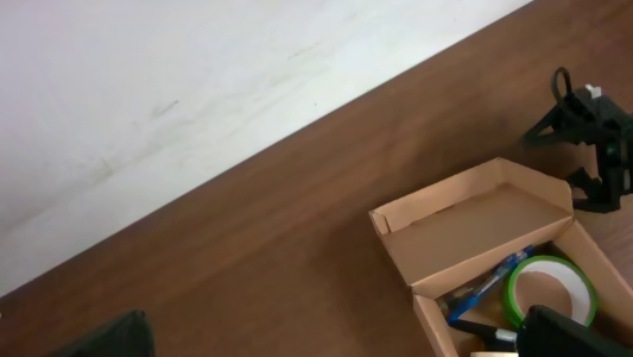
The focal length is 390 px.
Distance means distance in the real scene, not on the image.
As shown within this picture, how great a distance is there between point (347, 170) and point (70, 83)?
14.36 inches

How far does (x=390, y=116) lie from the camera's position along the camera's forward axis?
626 millimetres

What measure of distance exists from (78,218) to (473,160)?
1.923 ft

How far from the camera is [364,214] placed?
0.559 metres

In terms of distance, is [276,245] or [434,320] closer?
[434,320]

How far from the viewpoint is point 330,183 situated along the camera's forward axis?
595 millimetres

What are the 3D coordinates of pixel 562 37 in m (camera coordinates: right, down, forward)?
(0.409, -0.234, 0.621)

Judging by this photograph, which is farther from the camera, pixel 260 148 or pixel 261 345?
pixel 260 148

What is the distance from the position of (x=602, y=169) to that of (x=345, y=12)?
0.364 metres

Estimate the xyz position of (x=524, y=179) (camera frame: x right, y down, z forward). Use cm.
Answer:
(27.2, 0.1, 48.7)

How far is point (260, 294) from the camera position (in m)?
0.541

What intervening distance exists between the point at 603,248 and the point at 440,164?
0.235 m

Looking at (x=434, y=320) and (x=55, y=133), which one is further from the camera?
(x=55, y=133)

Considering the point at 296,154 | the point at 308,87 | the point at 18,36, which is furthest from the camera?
the point at 296,154

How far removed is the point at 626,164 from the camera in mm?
387

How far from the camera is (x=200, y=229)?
612mm

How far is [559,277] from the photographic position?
1.405ft

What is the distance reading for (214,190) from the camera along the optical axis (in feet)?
2.095

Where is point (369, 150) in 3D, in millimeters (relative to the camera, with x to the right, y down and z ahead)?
(85, -44, 606)

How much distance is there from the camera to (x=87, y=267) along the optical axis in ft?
2.059

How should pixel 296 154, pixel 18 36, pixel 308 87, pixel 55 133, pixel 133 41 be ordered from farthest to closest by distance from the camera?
pixel 296 154 > pixel 308 87 > pixel 55 133 > pixel 133 41 > pixel 18 36

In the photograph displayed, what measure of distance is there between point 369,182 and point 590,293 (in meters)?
0.309

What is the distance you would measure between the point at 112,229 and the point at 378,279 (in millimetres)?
432
